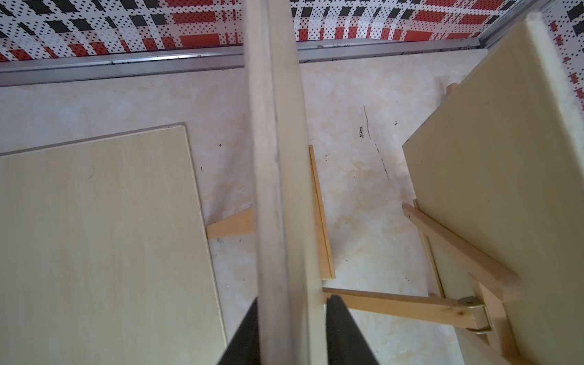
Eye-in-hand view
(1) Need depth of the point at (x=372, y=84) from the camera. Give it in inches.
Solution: The camera is 18.5 inches from the point at (x=372, y=84).
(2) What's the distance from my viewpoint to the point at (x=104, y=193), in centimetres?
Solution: Somewhere near 34.8 centimetres.
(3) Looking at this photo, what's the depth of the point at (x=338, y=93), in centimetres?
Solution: Around 45.2 centimetres.
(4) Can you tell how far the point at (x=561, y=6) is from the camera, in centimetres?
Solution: The point at (x=561, y=6) sits about 45.0 centimetres away.
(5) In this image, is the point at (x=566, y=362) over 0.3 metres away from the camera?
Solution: no
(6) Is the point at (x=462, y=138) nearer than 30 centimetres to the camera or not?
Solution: yes
